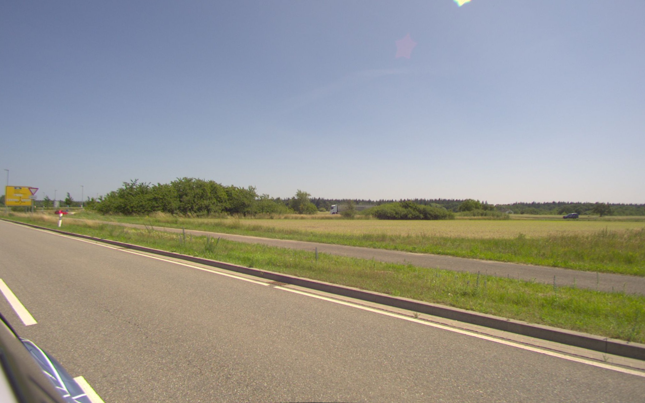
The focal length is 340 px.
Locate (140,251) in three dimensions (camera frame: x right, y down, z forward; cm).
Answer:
(-643, 179, 1216)

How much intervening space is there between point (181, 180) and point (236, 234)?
59979mm

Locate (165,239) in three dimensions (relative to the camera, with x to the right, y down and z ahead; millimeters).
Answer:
(-6490, 1647, 14295)

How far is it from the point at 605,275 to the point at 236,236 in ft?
50.7

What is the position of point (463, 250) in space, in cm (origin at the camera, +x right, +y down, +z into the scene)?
(499, 167, 1144)

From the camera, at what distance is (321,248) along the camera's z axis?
41.5ft

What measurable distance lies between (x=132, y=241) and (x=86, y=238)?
4.44 m

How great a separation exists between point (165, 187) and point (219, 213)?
12155 millimetres

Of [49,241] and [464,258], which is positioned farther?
[49,241]

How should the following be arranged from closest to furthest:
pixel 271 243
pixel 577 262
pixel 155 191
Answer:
pixel 577 262
pixel 271 243
pixel 155 191

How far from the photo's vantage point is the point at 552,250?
10.8 m

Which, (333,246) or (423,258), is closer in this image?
(423,258)

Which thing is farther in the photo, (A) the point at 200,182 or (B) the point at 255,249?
(A) the point at 200,182

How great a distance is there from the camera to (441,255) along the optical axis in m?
11.2

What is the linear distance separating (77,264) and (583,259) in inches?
562

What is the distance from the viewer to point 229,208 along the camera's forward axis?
236 ft

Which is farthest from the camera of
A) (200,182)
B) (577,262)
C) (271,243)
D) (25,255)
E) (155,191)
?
(200,182)

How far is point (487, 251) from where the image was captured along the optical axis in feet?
36.9

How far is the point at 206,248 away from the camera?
11.1m

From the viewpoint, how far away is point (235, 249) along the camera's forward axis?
11.9 m

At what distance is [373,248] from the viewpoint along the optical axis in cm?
1305

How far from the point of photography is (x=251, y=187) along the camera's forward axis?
252ft

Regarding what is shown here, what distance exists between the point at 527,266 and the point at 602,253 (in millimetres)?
3330
